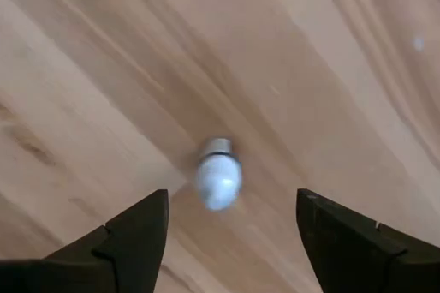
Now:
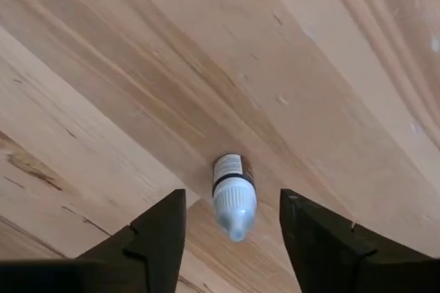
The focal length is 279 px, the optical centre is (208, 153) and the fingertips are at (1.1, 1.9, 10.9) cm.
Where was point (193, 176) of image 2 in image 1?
[183, 159]
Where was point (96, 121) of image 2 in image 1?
[93, 98]
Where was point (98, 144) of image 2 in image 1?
[92, 121]
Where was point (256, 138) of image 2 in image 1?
[246, 124]
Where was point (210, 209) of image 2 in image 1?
[196, 194]
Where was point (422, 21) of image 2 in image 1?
[406, 19]
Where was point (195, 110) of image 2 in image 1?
[188, 93]
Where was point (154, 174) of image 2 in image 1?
[144, 154]
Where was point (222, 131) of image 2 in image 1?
[213, 115]
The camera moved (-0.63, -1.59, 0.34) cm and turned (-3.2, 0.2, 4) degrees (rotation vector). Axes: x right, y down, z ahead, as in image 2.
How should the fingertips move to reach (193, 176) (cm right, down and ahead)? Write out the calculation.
Same point in image 1: (183, 159)
Lens distortion: small
With the camera's turn undone = (183, 159) rotated by (3.2, -0.2, -4) degrees = (182, 145)
Parallax in y = 145 − 176 = -31 px
Pixels from centre = 145 − 153 = -8 px
Depth = (focal length × move down − pixels from centre × move ahead) ÷ parallax = (279 × (-1.59) − (-8) × 0.34) ÷ (-31) = (-443.61 − (-2.72)) ÷ (-31) = -440.89 ÷ (-31) = 14.2 cm
Right of the camera = (x − centre x) × depth ÷ focal length = (193 − 208) × 14.2 ÷ 279 = -0.8 cm
Down from the camera = (y − centre y) × depth ÷ focal length = (176 − 153) × 14.2 ÷ 279 = 1.2 cm
Offset = (right, down, depth) − fingertips = (-0.8, 1.2, 14.2) − (1.1, 1.9, 10.9) = (-1.9, -0.7, 3.3) cm
Would the fingertips close on that exact spot? no
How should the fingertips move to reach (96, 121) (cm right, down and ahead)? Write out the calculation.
Same point in image 1: (93, 98)
Lens distortion: small
With the camera's turn undone = (93, 98) rotated by (3.2, -0.2, -4) degrees = (86, 90)
Parallax in y = 90 − 121 = -31 px
Pixels from centre = 90 − 153 = -63 px
Depth = (focal length × move down − pixels from centre × move ahead) ÷ parallax = (279 × (-1.59) − (-63) × 0.34) ÷ (-31) = (-443.61 − (-21.42)) ÷ (-31) = -422.19 ÷ (-31) = 13.6 cm
Right of the camera = (x − centre x) × depth ÷ focal length = (96 − 208) × 13.6 ÷ 279 = -5.5 cm
Down from the camera = (y − centre y) × depth ÷ focal length = (121 − 153) × 13.6 ÷ 279 = -1.6 cm
Offset = (right, down, depth) − fingertips = (-5.5, -1.6, 13.6) − (1.1, 1.9, 10.9) = (-6.6, -3.5, 2.7) cm
Would the fingertips close on that exact spot? no
